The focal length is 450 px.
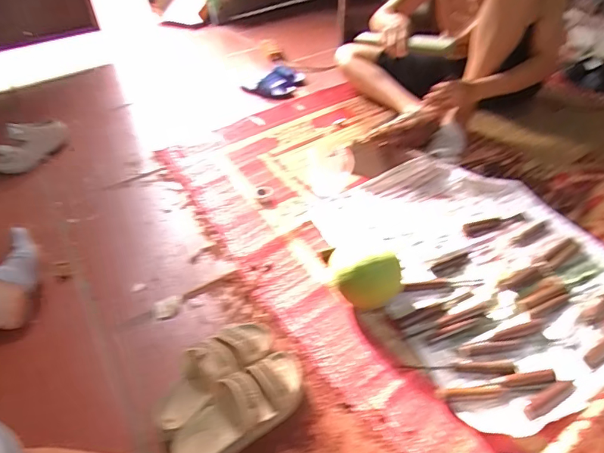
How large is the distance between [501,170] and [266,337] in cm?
74.5

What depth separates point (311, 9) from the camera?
7.690 ft

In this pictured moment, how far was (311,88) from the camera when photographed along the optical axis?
166.6 centimetres

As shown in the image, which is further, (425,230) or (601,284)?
(425,230)

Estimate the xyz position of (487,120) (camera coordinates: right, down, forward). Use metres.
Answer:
(0.545, -0.311, 1.336)

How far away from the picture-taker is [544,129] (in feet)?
4.233

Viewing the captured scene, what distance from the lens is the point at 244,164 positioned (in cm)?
130.7

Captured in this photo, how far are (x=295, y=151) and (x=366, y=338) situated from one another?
2.157 ft

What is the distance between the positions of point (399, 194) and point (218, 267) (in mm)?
477

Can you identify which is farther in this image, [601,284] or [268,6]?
[268,6]

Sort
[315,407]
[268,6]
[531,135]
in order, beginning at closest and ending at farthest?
1. [315,407]
2. [531,135]
3. [268,6]

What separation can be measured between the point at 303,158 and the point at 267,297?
19.49 inches

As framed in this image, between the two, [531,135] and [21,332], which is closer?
[21,332]

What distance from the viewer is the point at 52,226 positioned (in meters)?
1.154

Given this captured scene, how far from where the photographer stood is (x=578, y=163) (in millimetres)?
1178

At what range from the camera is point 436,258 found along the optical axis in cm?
95.0

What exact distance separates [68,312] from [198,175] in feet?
1.684

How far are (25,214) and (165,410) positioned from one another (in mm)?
753

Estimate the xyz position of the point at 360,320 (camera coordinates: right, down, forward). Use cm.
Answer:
(11.1, 18.0, 86.6)

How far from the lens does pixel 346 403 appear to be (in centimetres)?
73.4

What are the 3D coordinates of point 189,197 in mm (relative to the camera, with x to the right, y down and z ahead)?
(-296, -76, 1198)

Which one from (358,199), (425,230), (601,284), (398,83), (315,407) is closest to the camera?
(315,407)

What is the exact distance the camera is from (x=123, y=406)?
0.775 m
